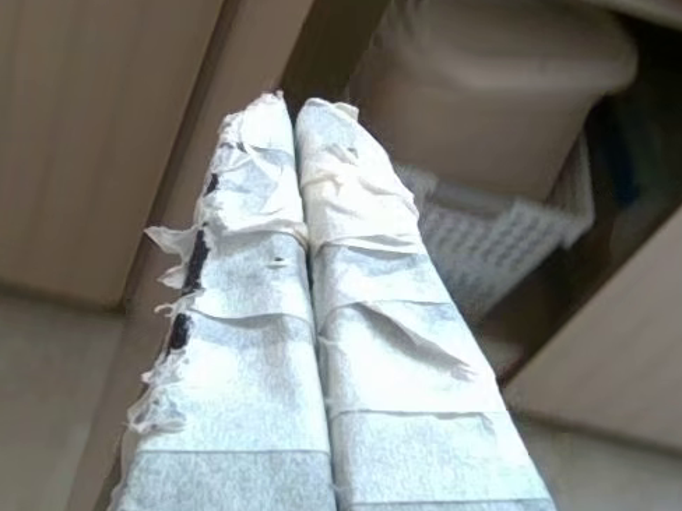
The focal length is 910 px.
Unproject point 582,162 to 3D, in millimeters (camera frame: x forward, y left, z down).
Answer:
(982, -246, -98)

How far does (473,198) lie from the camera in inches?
35.51

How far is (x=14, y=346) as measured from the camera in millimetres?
916

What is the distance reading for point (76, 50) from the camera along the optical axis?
66.6 centimetres

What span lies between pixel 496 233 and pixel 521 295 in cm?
14.8

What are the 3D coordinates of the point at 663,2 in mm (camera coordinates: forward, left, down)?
(788, -266, -213)

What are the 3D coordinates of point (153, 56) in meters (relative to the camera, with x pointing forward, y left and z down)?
(0.672, 0.143, -0.151)

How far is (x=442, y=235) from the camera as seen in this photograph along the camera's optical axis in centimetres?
94.7

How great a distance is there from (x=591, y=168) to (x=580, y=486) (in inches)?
14.17

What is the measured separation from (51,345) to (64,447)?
0.379 ft

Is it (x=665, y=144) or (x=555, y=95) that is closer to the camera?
(x=555, y=95)

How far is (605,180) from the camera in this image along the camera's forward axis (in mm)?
1049

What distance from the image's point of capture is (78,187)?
790 mm

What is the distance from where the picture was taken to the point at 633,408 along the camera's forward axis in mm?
1054

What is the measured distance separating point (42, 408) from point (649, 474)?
70.6 centimetres

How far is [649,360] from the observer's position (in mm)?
982

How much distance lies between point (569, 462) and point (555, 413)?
78mm

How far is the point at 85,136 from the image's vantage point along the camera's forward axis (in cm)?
73.9

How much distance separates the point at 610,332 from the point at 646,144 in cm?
22.7

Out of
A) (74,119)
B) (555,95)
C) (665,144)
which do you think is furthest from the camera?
(665,144)

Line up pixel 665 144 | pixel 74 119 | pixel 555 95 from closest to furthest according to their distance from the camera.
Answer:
pixel 74 119, pixel 555 95, pixel 665 144
